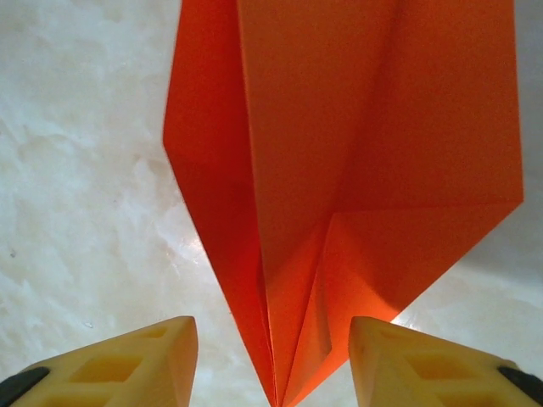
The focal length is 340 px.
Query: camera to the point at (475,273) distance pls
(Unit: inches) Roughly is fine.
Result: 4 inches
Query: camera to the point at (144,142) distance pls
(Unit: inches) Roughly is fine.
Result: 5 inches
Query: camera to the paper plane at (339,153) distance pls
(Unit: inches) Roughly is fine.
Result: 4 inches
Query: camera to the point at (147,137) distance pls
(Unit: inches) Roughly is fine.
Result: 5 inches
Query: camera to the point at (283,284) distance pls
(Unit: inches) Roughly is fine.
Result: 4 inches
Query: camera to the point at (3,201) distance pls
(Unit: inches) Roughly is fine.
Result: 7 inches
